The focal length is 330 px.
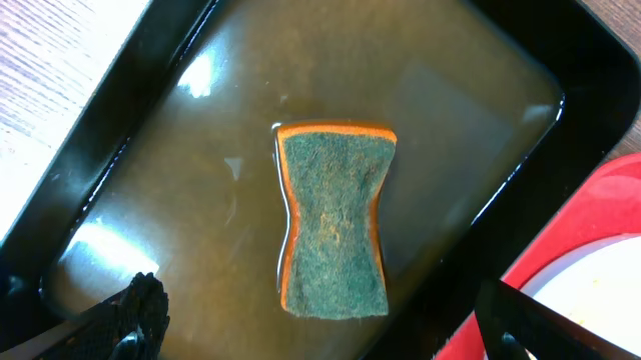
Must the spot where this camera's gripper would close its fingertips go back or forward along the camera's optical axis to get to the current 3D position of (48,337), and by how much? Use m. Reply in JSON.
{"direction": "back", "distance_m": 0.033}

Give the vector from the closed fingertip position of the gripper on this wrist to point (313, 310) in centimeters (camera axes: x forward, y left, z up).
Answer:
(6.3, 0.3, -3.0)

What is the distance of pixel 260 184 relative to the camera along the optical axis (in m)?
0.171

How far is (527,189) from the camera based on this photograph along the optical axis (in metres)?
0.165

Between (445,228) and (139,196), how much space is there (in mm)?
166

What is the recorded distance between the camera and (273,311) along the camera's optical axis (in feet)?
0.608

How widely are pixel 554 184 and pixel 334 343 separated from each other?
146mm

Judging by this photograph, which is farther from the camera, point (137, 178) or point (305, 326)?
point (305, 326)

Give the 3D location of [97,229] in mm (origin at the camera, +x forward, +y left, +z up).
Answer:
(169, 117, -26)

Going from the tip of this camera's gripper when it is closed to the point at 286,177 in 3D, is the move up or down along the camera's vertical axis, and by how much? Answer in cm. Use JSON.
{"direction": "up", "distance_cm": 3.5}

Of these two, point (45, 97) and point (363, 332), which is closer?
point (45, 97)

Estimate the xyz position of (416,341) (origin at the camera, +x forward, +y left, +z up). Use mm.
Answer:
(169, -49, -84)

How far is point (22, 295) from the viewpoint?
0.159 meters

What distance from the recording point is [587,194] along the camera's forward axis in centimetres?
18.7

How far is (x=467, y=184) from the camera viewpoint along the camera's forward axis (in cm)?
17.9

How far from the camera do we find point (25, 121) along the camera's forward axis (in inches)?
6.29

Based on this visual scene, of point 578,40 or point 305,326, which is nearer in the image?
point 578,40

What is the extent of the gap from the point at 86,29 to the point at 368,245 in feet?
0.560

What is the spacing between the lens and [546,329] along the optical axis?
6.6 cm

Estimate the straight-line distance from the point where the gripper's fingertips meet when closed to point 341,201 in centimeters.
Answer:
5.7

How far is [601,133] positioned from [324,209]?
131 mm

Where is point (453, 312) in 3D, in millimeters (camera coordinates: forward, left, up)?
(160, -65, -66)

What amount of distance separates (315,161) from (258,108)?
4.6cm

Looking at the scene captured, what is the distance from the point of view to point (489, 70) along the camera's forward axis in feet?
0.551

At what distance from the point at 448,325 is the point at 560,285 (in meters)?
0.093
